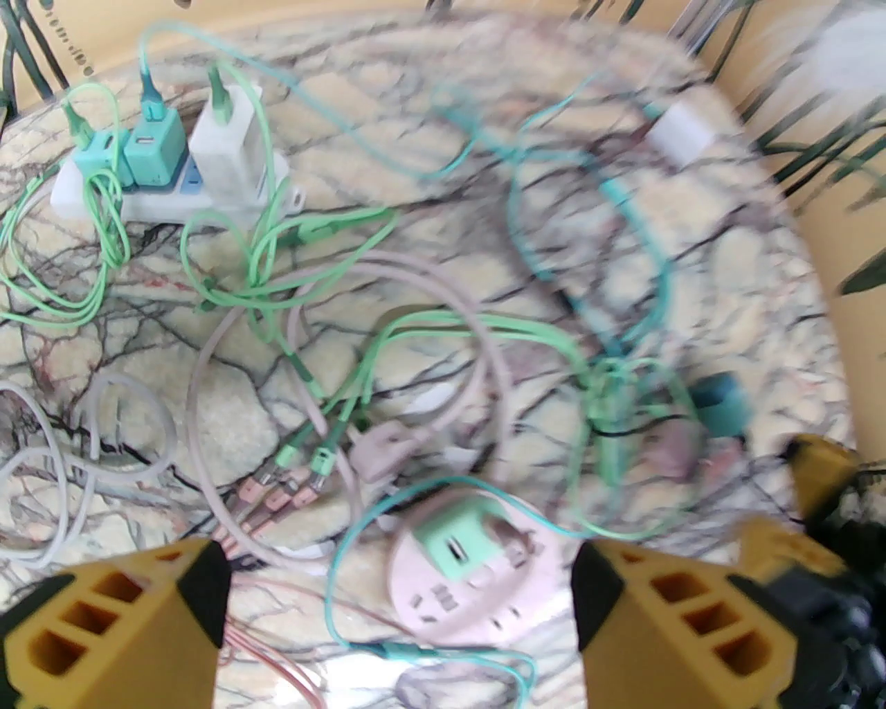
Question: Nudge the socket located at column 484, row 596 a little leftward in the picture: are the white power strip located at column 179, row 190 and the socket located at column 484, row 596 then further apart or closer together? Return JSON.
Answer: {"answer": "closer together"}

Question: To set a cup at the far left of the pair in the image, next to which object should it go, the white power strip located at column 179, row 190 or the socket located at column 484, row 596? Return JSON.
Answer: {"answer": "the white power strip"}

